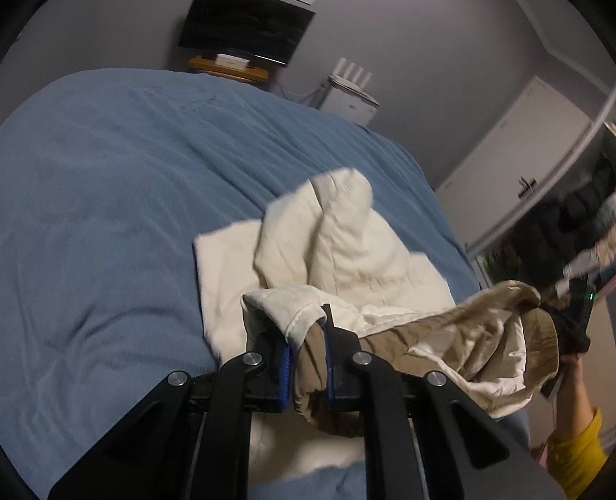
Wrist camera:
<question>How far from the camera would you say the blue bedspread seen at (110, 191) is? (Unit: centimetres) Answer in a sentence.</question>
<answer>From the viewpoint of this photo, the blue bedspread seen at (110, 191) is 25.3 cm away.</answer>
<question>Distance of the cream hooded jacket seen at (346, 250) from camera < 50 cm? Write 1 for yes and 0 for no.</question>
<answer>1</answer>
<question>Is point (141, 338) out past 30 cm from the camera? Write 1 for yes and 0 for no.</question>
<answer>0</answer>
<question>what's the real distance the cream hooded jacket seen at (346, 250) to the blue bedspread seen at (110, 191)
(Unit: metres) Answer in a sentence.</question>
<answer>Between the cream hooded jacket seen at (346, 250) and the blue bedspread seen at (110, 191), the distance is 0.365 m.</answer>
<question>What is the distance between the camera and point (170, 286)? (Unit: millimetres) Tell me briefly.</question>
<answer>The distance between the lens and point (170, 286) is 250 mm.</answer>
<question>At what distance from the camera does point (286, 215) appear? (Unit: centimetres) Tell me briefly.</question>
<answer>Point (286, 215) lies at roughly 37.2 cm from the camera.</answer>
